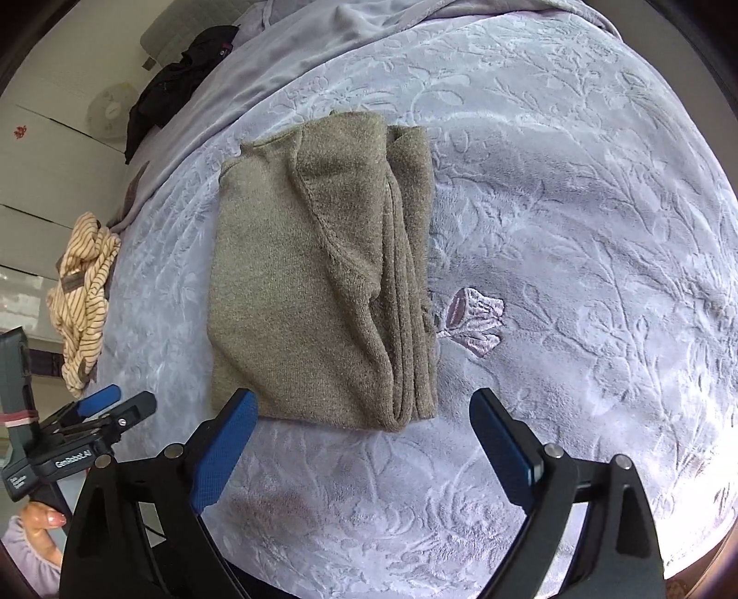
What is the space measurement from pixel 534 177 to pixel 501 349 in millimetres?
134

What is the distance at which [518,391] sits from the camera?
15.5 cm

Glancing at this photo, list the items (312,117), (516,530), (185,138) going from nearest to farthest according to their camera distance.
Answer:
(516,530) < (312,117) < (185,138)

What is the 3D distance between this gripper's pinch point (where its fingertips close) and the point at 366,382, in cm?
4.3

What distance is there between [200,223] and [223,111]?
31.1 centimetres

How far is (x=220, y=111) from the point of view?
430 mm

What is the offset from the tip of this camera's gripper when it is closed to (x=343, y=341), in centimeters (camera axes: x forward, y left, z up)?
(5.4, 1.3, 1.9)

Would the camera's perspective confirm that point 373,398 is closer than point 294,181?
Yes

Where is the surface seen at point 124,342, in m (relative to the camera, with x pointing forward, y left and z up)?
(0.448, 0.512, -0.060)

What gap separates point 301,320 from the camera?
19.9 centimetres

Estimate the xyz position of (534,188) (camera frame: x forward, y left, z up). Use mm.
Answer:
(171, -131, 96)

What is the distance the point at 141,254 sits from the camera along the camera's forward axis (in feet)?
1.56

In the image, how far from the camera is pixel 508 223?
18.1 cm

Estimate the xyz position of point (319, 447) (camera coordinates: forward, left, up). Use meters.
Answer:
(0.191, 0.032, -0.098)

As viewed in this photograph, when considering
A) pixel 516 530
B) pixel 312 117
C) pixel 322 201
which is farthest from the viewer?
pixel 312 117

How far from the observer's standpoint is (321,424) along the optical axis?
19.9 centimetres

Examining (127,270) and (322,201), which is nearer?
(322,201)

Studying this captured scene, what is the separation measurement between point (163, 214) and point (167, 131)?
48.6 cm

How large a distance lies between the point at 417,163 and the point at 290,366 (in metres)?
0.18

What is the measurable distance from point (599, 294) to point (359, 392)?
176 mm

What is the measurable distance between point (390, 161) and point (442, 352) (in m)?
0.16

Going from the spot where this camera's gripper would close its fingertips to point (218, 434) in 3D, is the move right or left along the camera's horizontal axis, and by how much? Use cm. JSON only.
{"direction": "left", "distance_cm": 4.9}

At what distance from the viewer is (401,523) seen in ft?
0.49

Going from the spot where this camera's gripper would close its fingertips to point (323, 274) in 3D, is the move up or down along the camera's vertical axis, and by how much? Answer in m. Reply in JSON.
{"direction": "up", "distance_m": 0.064}

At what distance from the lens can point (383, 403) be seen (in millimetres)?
167

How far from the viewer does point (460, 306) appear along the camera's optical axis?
0.615ft
